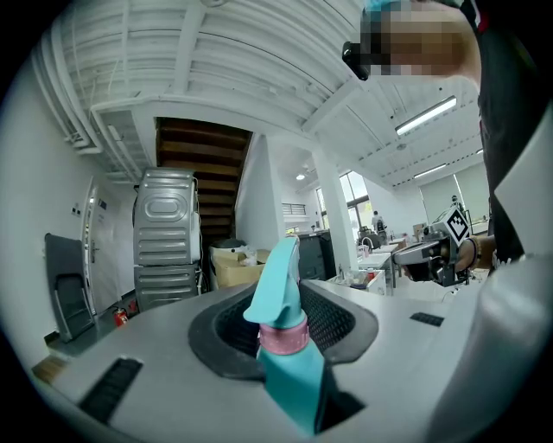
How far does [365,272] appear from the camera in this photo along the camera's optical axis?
1.104 meters

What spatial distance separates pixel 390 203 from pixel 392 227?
3.473ft

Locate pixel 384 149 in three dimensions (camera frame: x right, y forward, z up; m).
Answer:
(2.401, 2.240, 1.568)

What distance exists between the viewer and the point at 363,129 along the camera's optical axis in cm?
179.3

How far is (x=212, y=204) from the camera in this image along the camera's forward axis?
7.286 feet

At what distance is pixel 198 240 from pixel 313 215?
264.09 inches

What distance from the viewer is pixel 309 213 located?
7195 millimetres

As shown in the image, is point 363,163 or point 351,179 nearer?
point 363,163

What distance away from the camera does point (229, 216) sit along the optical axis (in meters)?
2.557

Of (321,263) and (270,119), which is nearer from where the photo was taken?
(270,119)

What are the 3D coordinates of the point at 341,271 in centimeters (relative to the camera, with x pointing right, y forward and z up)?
(68.6, 125.4, -56.1)

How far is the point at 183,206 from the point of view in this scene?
958 mm

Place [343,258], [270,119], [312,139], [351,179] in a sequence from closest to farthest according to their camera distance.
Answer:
[270,119], [343,258], [312,139], [351,179]

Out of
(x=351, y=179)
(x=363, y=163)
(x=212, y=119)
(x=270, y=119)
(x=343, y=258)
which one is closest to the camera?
(x=212, y=119)

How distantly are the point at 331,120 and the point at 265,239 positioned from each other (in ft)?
6.678

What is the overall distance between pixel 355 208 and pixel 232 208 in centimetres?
613.3

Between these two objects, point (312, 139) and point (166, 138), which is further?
point (312, 139)

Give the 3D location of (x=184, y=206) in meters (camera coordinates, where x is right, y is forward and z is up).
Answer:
(-0.784, 0.961, 0.105)

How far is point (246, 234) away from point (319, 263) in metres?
1.253

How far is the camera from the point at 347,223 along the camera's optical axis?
5.373 ft

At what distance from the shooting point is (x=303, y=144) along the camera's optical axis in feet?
5.947

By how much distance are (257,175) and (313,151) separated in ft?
3.402

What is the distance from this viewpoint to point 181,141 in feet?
4.476
